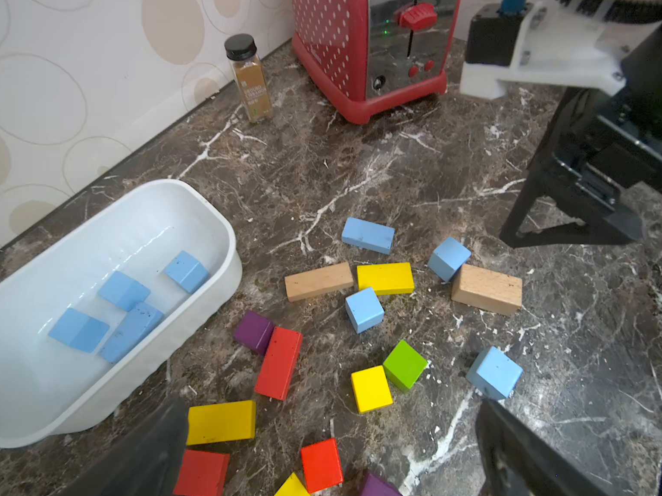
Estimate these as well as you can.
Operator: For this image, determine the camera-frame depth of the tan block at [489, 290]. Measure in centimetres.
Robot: Approx. 29.2 cm.
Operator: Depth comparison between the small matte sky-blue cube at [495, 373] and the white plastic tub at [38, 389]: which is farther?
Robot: The white plastic tub.
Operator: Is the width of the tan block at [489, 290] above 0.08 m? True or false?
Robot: False.
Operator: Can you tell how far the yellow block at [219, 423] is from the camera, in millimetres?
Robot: Approx. 262 mm.
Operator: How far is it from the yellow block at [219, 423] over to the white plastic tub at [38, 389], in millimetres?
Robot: Approx. 203 mm.
